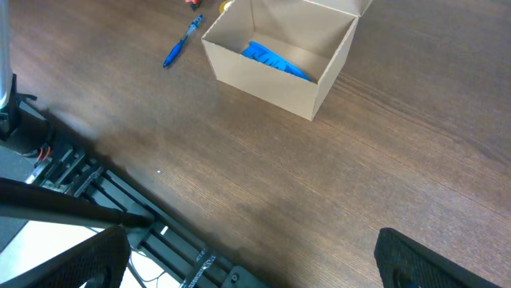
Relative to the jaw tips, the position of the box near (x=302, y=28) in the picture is higher.
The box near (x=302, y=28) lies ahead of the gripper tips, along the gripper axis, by 17 inches.
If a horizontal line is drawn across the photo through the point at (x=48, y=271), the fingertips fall above it.
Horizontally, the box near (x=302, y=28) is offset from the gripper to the right.
